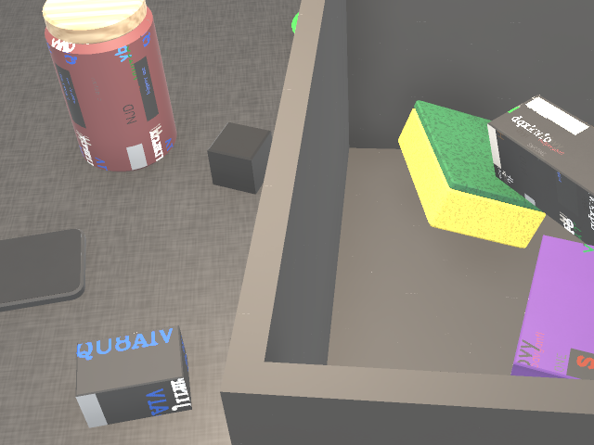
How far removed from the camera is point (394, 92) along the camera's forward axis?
643 millimetres

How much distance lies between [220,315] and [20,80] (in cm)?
36.9

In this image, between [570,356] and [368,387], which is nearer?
[368,387]

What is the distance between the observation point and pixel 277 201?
1.072 ft

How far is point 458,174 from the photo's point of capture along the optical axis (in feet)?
1.75

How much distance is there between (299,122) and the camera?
1.188 ft

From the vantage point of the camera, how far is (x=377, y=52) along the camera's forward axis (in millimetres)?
620

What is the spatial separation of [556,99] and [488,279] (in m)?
0.16

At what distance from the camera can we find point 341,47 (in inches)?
22.02

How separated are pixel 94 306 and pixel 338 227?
0.597ft

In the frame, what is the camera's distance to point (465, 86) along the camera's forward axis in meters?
0.63

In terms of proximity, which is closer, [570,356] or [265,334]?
[265,334]

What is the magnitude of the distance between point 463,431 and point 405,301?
30.2 centimetres

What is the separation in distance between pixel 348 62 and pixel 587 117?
0.19m

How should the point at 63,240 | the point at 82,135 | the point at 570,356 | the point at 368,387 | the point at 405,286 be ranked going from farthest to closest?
1. the point at 82,135
2. the point at 63,240
3. the point at 405,286
4. the point at 570,356
5. the point at 368,387

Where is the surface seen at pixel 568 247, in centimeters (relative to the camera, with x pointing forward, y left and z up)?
(40.6, -13.4, -1.3)

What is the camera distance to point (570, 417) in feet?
0.83

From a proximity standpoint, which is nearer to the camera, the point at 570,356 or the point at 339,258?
the point at 570,356

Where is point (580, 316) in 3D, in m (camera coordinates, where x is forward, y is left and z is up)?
(0.371, -0.128, -0.042)

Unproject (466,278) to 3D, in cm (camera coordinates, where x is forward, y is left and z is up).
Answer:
(57.8, -11.9, -3.9)

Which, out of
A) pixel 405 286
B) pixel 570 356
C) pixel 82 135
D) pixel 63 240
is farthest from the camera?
pixel 82 135

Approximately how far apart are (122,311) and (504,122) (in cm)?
28.9

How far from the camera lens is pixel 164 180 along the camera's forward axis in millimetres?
677
